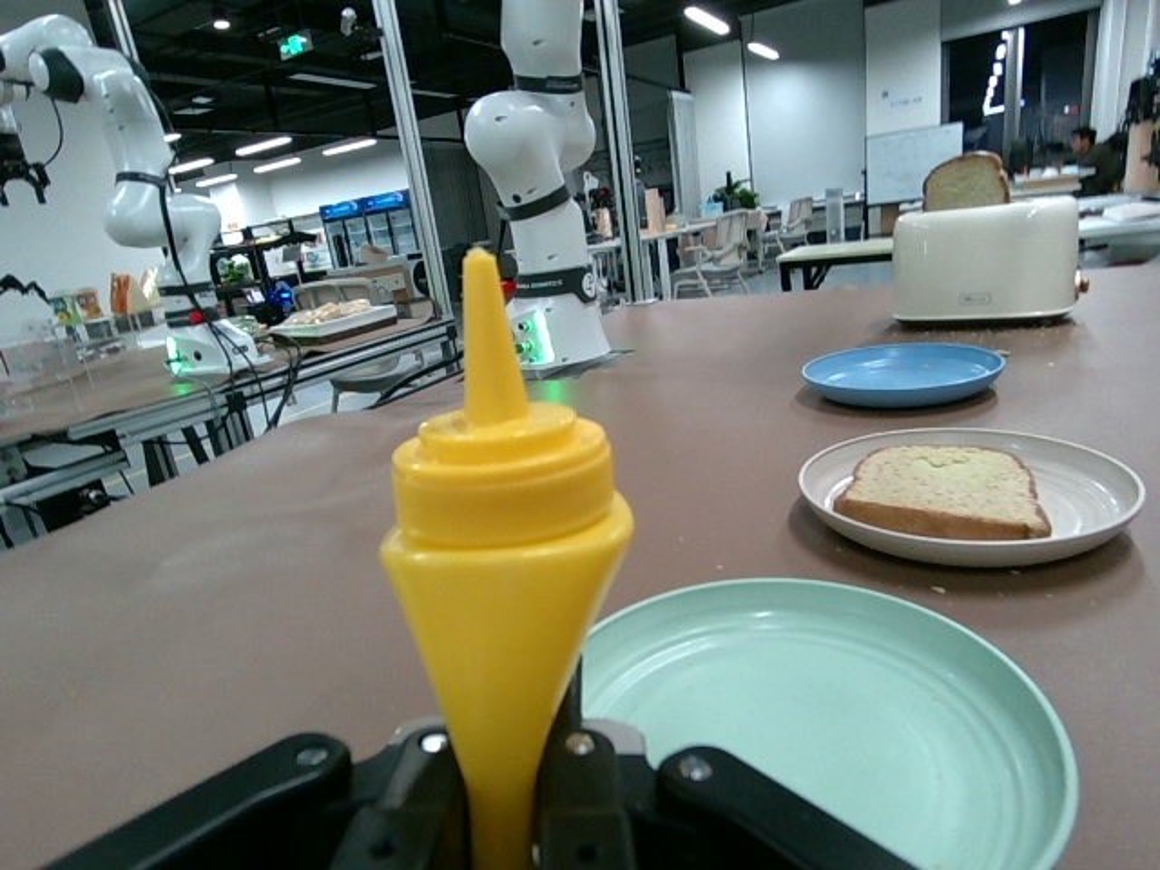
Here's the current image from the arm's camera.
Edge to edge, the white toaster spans 152 mm.
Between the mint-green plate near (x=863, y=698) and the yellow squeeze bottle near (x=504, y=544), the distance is 257 mm.
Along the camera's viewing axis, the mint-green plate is 298 mm out.
